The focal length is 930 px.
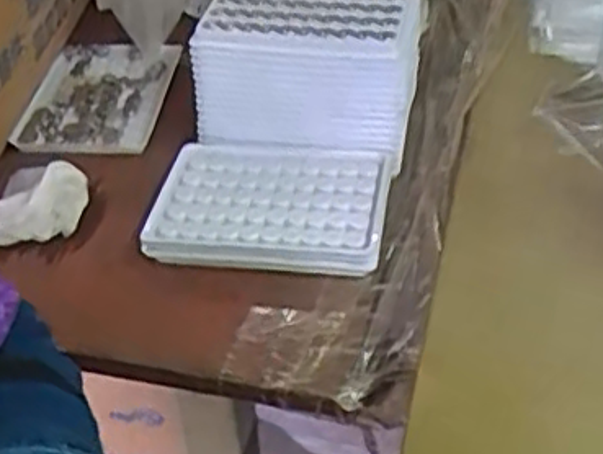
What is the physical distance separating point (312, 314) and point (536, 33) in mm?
248

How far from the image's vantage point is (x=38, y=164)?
0.581 metres

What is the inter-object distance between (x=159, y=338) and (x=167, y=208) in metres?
0.084

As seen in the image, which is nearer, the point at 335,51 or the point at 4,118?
the point at 335,51

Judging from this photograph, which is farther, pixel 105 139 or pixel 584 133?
pixel 105 139

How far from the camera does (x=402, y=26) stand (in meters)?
0.536

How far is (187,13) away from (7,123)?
18.5 centimetres

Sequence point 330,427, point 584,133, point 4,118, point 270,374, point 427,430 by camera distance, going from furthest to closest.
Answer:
1. point 330,427
2. point 4,118
3. point 584,133
4. point 270,374
5. point 427,430

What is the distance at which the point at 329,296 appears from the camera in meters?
0.494

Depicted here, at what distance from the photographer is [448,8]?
685mm

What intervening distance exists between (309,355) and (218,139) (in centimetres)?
16.7

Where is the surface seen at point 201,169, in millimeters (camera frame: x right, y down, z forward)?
(-60, -35, 557)

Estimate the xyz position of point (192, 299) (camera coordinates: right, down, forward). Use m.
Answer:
(-0.059, 0.039, 0.502)

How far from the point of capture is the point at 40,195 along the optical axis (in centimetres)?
52.6

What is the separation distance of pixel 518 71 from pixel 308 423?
2.170 ft

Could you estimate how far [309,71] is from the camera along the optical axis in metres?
0.536

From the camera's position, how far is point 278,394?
1.477 feet

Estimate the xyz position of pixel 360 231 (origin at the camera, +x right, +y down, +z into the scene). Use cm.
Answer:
(3.2, 0.2, 49.9)

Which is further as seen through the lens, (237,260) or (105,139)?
(105,139)

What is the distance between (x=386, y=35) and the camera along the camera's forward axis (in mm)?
528

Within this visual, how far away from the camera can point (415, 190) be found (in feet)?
1.755

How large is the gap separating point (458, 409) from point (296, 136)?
8.85 inches

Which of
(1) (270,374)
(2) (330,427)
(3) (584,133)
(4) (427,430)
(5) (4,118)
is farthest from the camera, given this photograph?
(2) (330,427)
